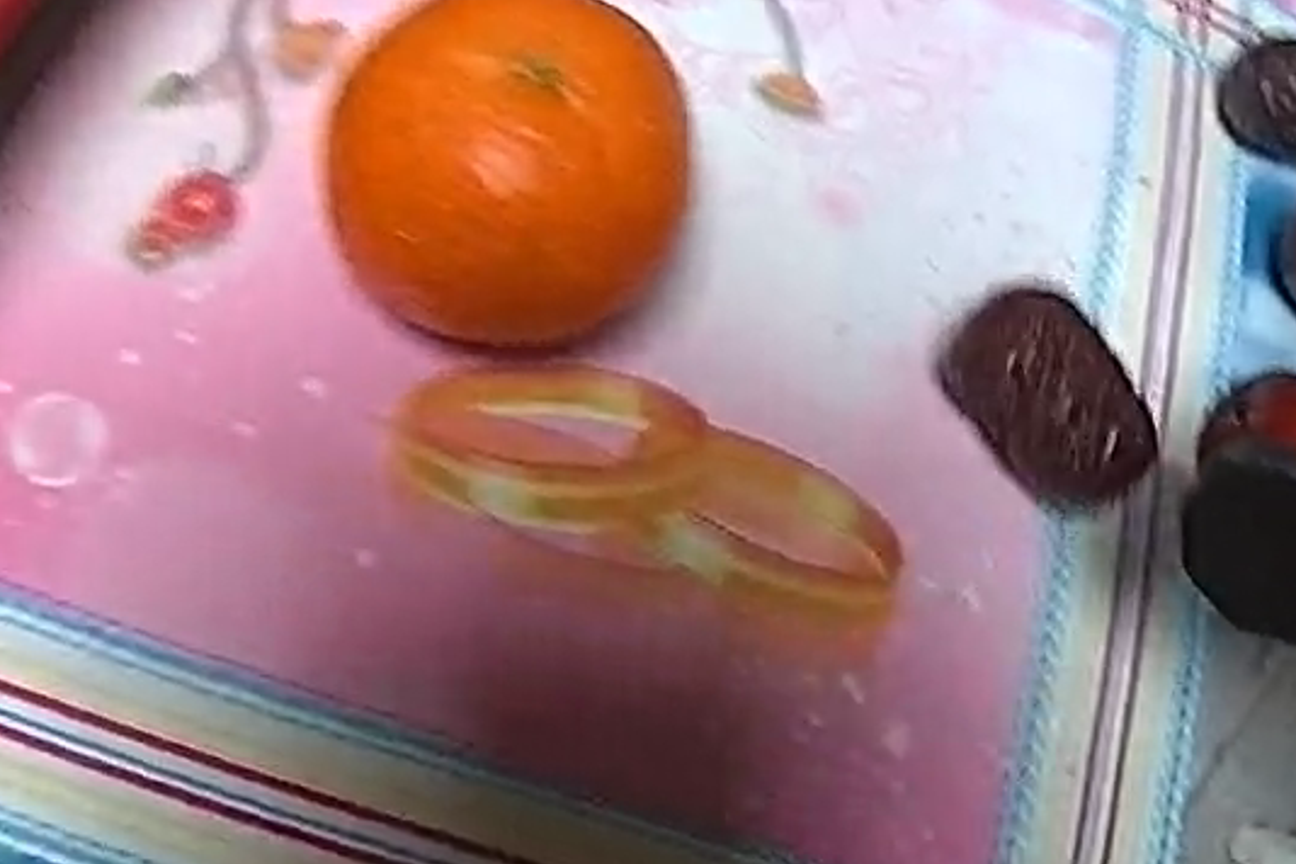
Operator: Which way, right or left, should the robot turn its wrist to bring the dark date near 1025,365 to the middle of the picture?
1) right
2) left
Robot: 1)
Operator: To put the dark date near 1025,365 dead centre, is aiming the camera a bit more to the right the correct fix?
1) yes
2) no
Robot: 1)
